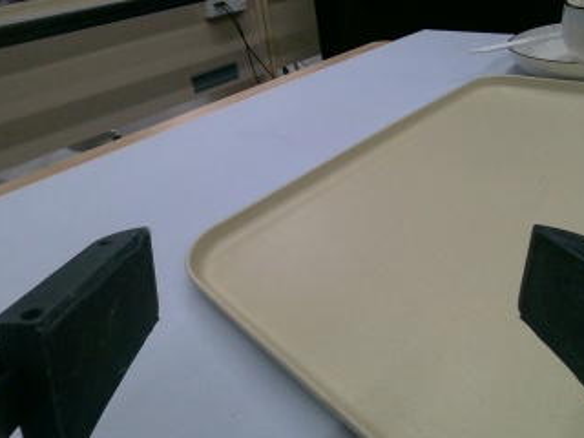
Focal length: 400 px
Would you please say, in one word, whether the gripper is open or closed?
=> Open
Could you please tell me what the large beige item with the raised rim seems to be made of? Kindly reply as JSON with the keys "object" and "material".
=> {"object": "beige tray", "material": "plastic"}
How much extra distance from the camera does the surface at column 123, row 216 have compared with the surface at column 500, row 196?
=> 0.052 metres
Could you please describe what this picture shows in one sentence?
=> A beige tray with a raised rim lies on a white tabletop between two dark gripper fingers, with some white dishware in the upper right corner.
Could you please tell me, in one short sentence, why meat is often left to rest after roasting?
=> Resting helps the meat keep its juices when it is sliced.
